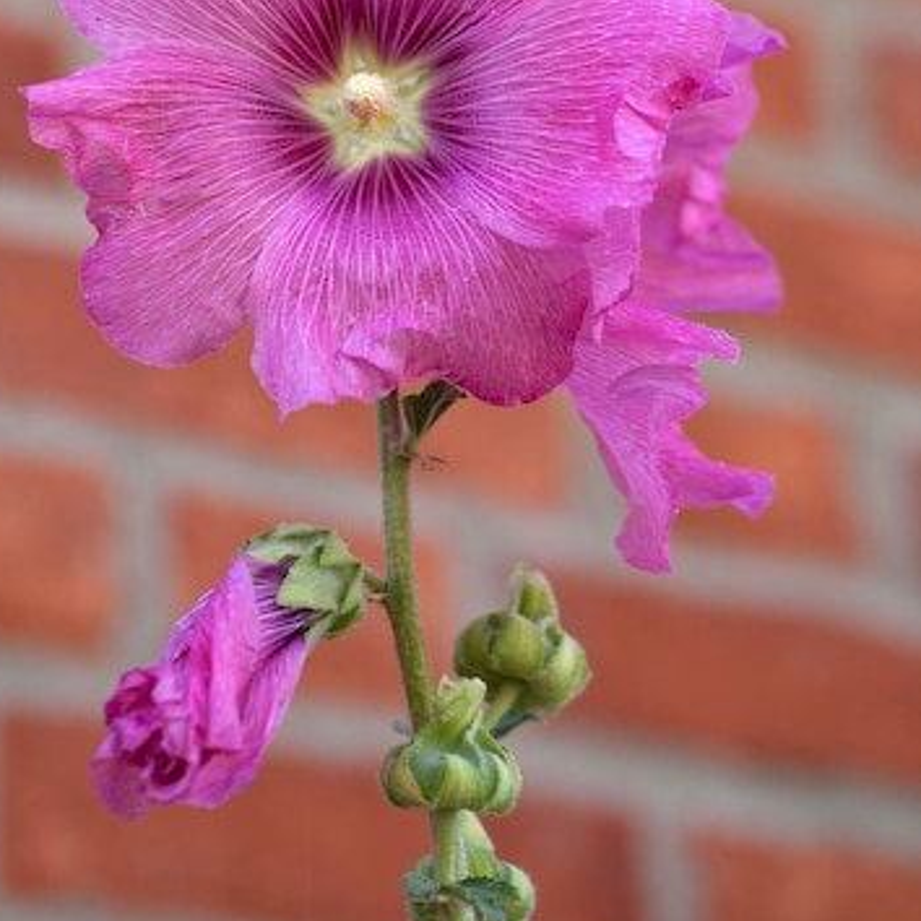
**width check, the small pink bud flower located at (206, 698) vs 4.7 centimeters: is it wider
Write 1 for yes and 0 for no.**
0

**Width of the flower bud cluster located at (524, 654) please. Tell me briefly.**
Looks like 1.9 centimeters.

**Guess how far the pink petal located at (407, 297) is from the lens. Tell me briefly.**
Maybe 70.5 centimeters.

